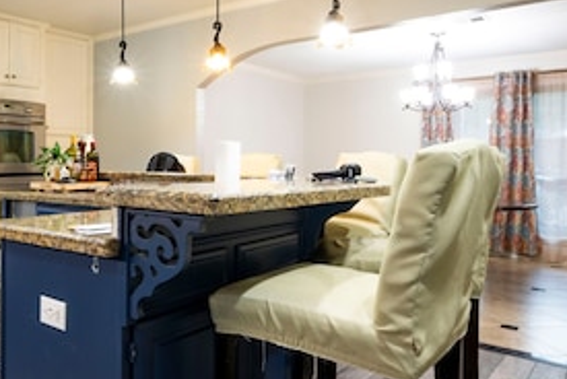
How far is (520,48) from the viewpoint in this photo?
654cm

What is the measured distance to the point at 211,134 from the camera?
22.8 feet

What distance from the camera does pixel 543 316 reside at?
4526 millimetres

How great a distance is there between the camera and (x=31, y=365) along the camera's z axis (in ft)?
5.40

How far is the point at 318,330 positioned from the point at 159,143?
3.64 meters

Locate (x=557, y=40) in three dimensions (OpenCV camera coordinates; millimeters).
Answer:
(2870, -1668, 6162)

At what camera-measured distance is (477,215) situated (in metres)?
1.58

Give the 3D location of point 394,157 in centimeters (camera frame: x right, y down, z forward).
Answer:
(52, -18, 275)

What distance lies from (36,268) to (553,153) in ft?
22.1

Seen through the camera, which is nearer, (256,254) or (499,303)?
(256,254)

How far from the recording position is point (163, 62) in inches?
186

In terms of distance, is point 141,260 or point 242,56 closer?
point 141,260

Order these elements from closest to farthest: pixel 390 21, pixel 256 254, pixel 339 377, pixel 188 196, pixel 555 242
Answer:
pixel 188 196 < pixel 256 254 < pixel 339 377 < pixel 390 21 < pixel 555 242

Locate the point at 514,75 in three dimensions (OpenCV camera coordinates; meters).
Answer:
(2.73, -1.46, 6.95)

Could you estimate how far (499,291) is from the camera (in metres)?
5.30

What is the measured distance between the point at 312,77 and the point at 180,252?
7.37m

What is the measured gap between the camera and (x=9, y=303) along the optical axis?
1.68 meters

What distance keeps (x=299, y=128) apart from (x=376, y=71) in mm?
1534

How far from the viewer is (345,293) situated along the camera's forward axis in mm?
1560

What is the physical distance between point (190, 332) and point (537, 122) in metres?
6.43

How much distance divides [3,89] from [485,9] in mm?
3923

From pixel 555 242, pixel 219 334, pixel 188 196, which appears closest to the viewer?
pixel 188 196
